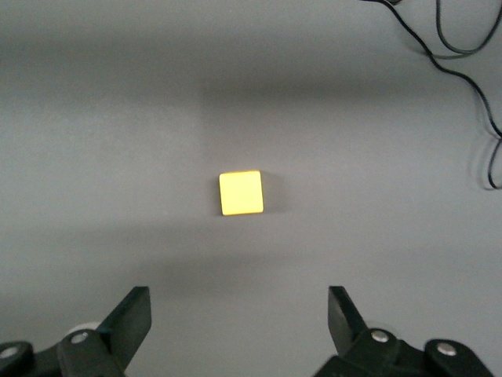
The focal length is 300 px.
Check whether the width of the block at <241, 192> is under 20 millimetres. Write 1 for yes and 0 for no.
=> 0
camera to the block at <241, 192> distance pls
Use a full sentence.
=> The camera is separated from the block at <241, 192> by 37.1 centimetres.
